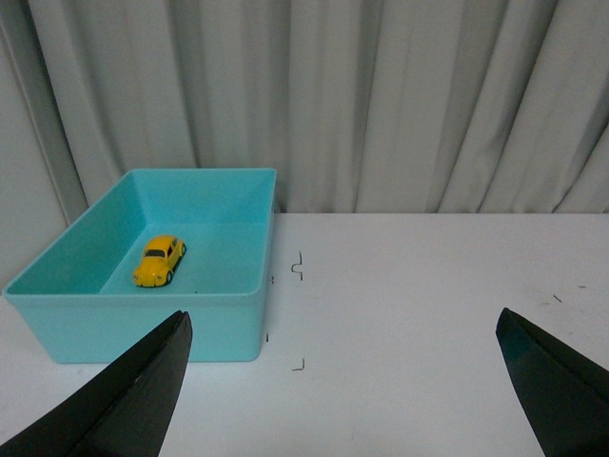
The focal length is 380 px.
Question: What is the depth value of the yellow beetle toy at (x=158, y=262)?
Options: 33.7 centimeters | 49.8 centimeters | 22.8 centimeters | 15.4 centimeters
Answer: 49.8 centimeters

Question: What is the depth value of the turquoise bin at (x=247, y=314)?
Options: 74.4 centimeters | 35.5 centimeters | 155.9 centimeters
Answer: 35.5 centimeters

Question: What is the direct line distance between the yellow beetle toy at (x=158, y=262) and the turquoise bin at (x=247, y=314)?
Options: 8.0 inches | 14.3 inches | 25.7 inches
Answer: 8.0 inches

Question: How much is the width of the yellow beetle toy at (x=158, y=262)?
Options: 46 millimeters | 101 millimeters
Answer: 46 millimeters

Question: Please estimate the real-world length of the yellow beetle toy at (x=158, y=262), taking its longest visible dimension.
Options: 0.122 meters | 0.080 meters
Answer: 0.080 meters

